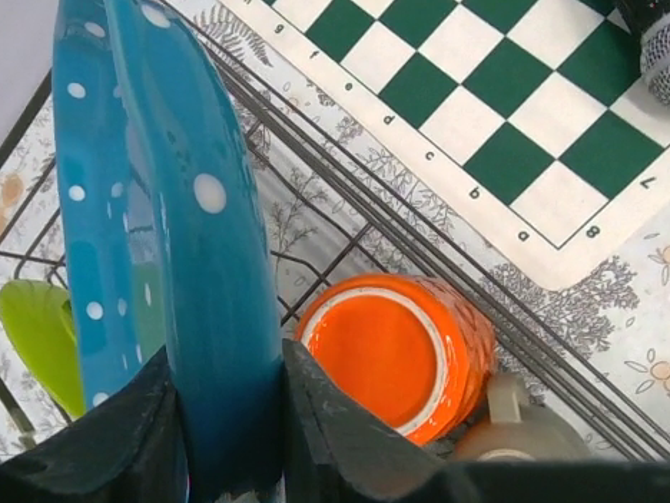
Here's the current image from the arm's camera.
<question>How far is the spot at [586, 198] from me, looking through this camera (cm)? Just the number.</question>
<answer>36.6</answer>
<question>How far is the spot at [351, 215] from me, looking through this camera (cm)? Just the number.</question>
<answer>41.2</answer>
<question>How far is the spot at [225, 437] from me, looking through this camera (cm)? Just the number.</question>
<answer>11.0</answer>
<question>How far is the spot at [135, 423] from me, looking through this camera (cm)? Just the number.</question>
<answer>8.6</answer>
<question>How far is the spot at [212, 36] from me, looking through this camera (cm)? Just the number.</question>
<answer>46.5</answer>
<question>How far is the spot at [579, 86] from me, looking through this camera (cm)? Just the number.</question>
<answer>37.4</answer>
